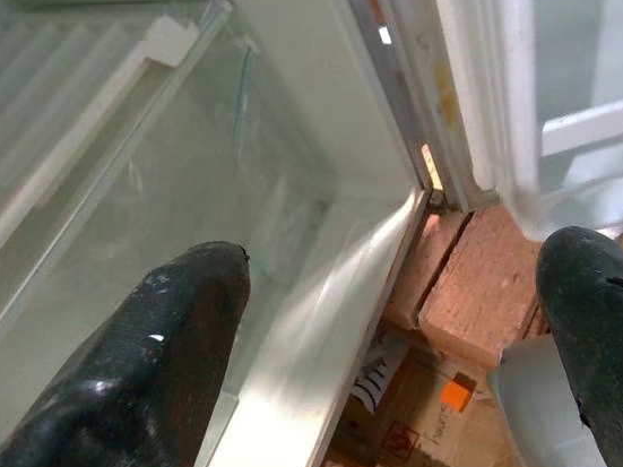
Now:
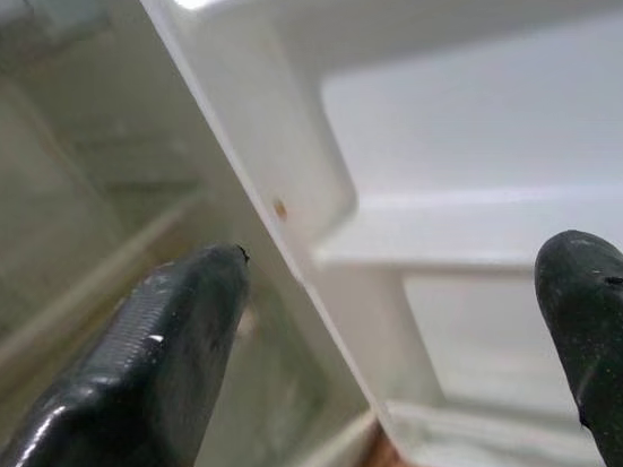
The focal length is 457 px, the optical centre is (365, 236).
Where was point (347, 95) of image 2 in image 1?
out of view
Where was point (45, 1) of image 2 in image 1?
out of view
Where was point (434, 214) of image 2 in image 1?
out of view
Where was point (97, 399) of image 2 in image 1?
on the gripper
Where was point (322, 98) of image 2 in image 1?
out of view
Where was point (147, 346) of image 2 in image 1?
on the gripper
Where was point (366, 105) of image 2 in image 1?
out of view
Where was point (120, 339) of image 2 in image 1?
on the gripper
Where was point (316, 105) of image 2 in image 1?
out of view
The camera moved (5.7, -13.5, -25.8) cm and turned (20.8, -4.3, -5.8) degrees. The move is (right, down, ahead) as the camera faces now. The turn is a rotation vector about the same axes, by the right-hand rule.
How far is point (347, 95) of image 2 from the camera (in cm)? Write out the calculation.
In image 1: out of view, so can't triangulate
Depth ≈ 38.1 cm
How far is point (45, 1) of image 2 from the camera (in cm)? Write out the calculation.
In image 1: out of view, so can't triangulate
Depth ≈ 37.6 cm
